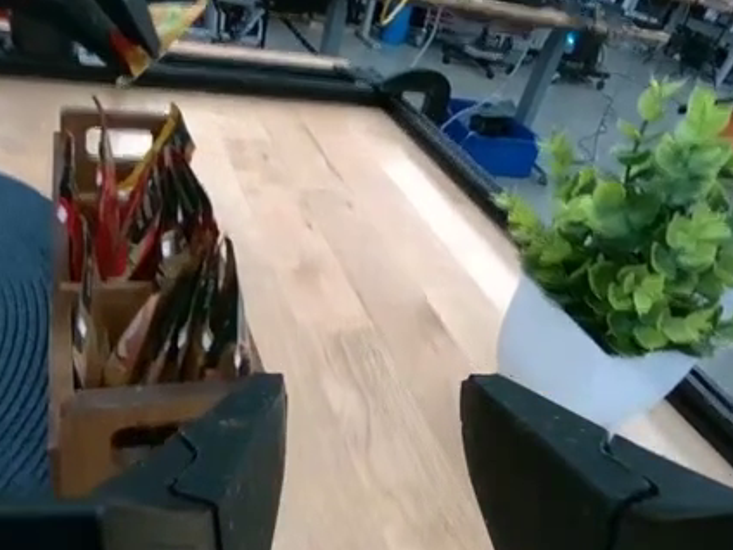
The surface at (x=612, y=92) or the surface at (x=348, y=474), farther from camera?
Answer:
surface at (x=612, y=92)
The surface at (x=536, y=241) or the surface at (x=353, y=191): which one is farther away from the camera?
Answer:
surface at (x=353, y=191)
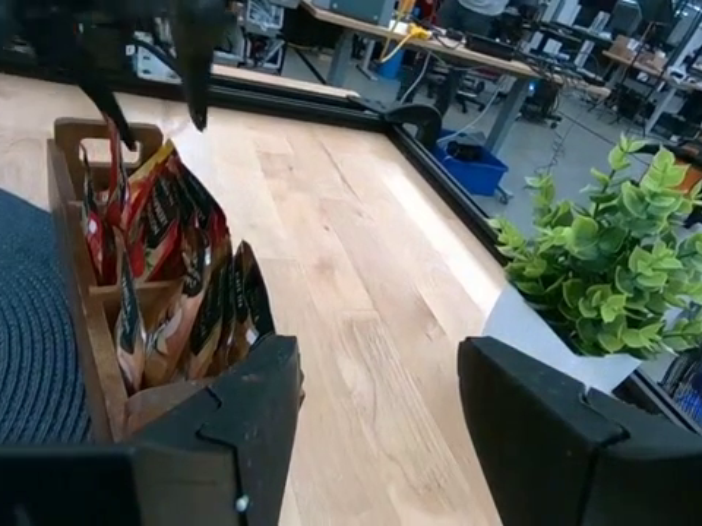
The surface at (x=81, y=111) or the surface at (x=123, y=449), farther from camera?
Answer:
surface at (x=81, y=111)
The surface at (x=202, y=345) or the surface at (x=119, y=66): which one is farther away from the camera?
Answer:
surface at (x=119, y=66)
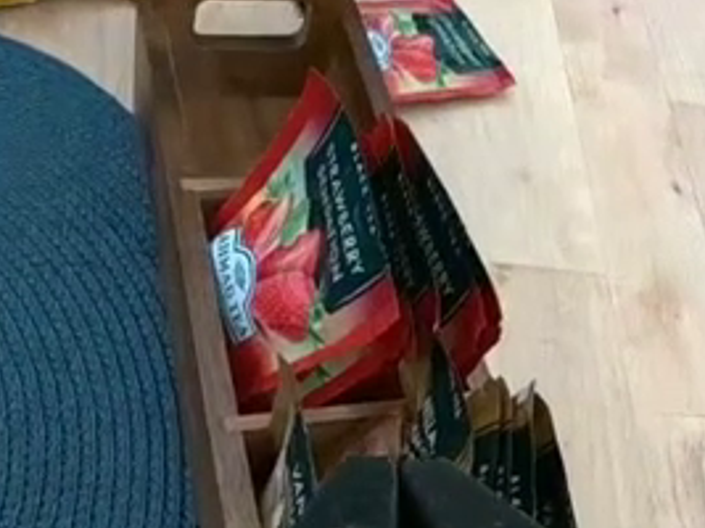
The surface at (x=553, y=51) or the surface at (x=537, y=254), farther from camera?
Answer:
surface at (x=553, y=51)
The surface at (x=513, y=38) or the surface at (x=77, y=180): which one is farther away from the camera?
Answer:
surface at (x=513, y=38)
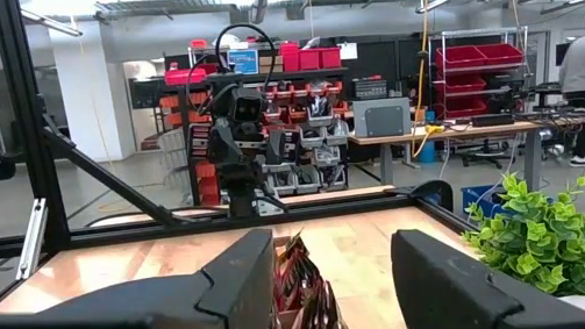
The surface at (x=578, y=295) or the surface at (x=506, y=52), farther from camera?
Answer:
surface at (x=506, y=52)
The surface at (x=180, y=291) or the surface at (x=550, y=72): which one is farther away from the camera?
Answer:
surface at (x=550, y=72)
